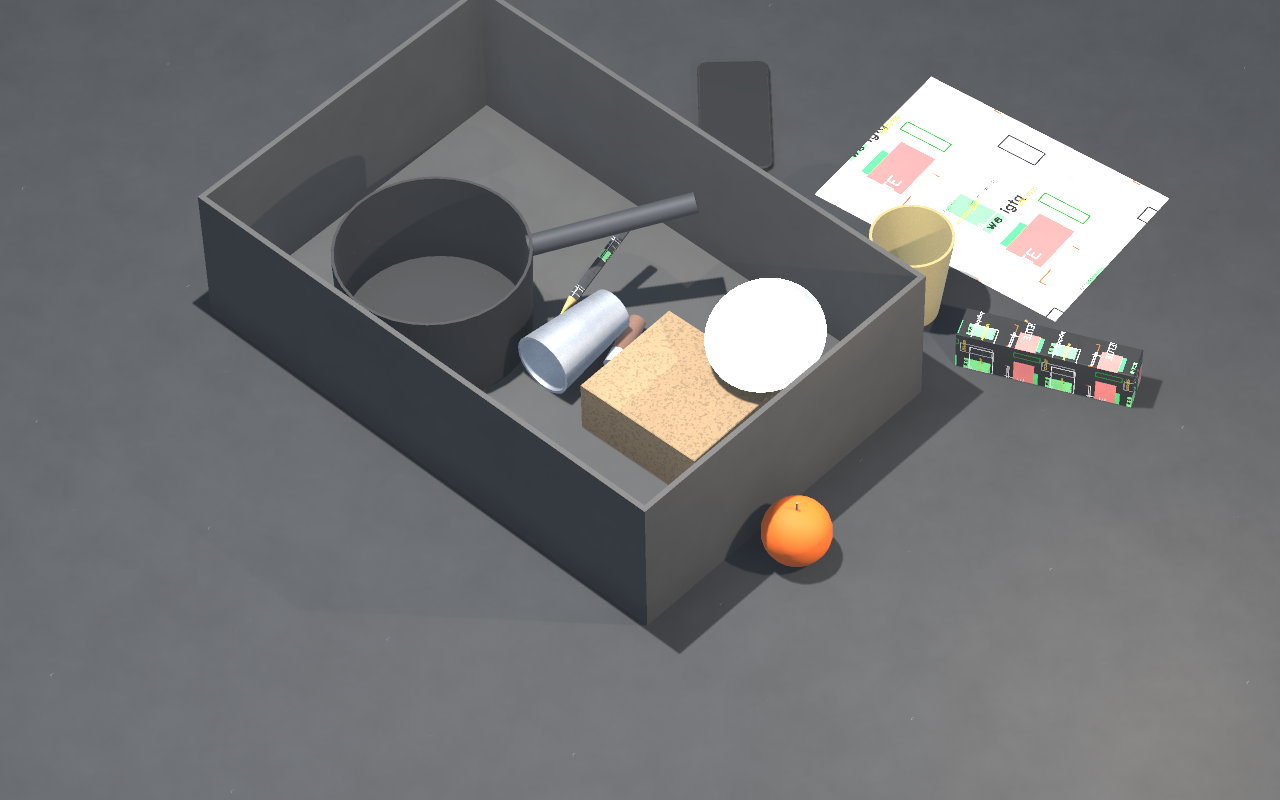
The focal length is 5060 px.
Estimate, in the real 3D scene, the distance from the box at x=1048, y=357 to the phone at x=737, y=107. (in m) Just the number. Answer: 0.49
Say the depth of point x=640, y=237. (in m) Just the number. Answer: 5.17
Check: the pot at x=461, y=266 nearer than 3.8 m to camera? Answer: No.
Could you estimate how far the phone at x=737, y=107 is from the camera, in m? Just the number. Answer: 5.28
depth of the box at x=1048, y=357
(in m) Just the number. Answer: 5.00
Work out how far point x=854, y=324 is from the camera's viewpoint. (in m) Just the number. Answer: 5.03
